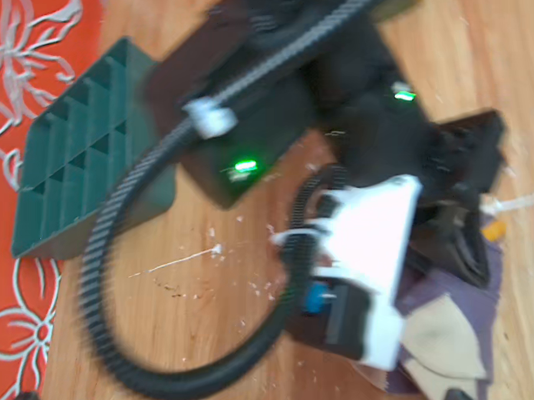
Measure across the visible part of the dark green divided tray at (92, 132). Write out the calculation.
Physical span: about 35.4 cm
Edge pixels: (13, 254), (145, 55)
Apparent span = sqrt((145 - 13)^2 + (254 - 55)^2) = 239 px
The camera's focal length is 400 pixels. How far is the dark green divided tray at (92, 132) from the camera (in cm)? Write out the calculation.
Distance from the camera = focal length * physical span / apparent span = 400 * 35.4 / 239 = 59.2 cm
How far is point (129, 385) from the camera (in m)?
0.129
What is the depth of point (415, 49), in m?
0.354
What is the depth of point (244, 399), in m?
0.382
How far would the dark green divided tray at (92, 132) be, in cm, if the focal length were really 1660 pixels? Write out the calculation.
Distance from the camera = focal length * physical span / apparent span = 1660 * 35.4 / 239 = 245.9 cm
